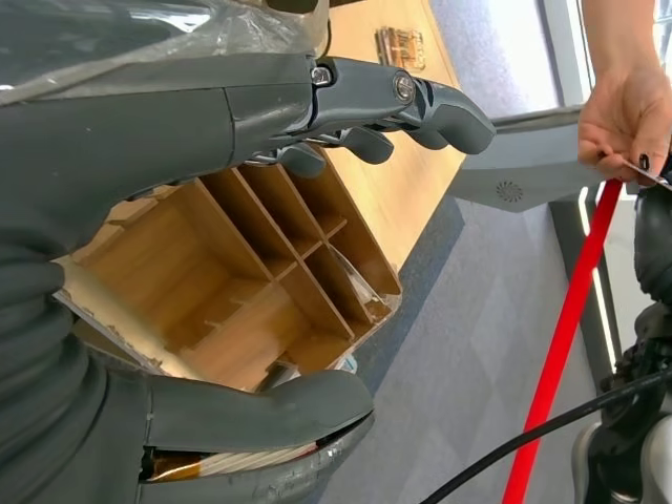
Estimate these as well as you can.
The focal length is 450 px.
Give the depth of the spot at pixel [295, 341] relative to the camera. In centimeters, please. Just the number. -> 40.7
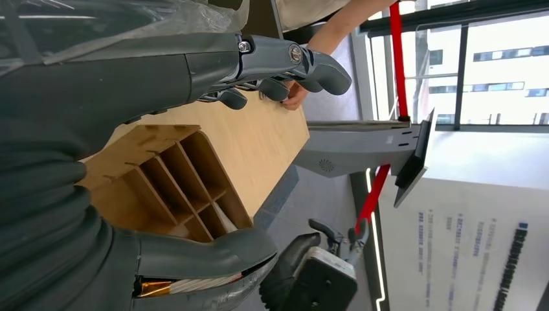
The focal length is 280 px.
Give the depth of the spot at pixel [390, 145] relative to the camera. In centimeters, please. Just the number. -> 121.8
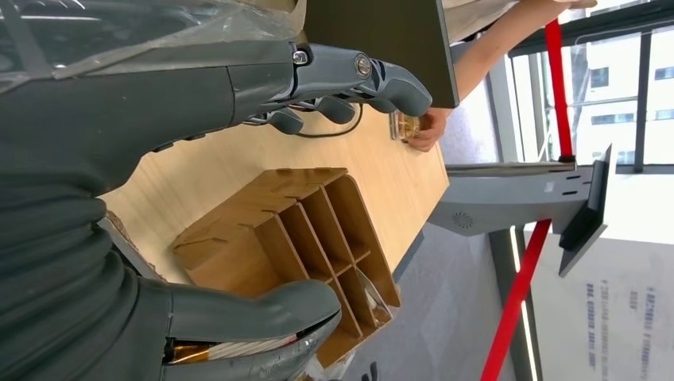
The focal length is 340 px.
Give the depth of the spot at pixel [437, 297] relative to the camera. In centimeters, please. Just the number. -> 213.3
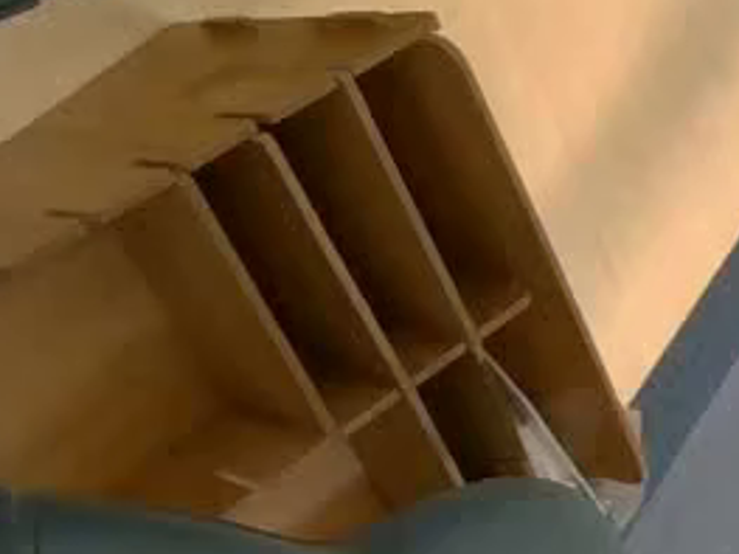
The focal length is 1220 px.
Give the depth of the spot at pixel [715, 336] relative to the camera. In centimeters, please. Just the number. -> 177.5
